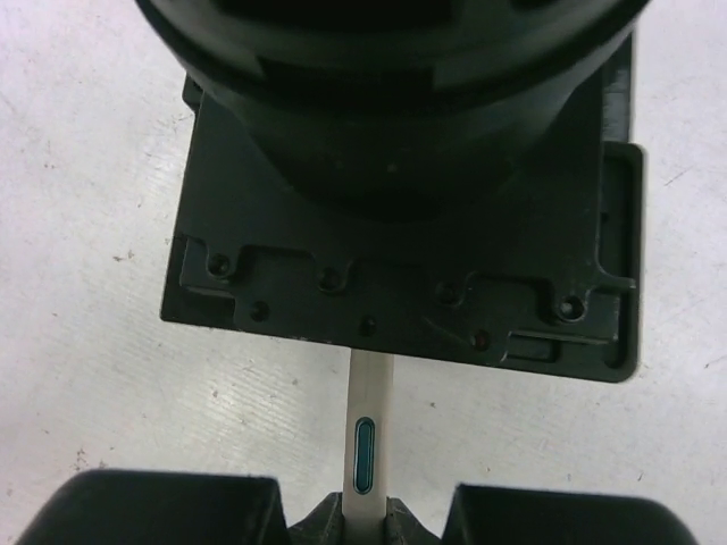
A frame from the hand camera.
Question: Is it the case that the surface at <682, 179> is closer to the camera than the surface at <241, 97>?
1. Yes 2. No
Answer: 2

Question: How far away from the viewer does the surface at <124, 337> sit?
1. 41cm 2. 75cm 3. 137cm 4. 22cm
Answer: 4

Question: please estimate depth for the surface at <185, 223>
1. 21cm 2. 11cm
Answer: 2

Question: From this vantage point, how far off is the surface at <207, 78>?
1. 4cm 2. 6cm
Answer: 2

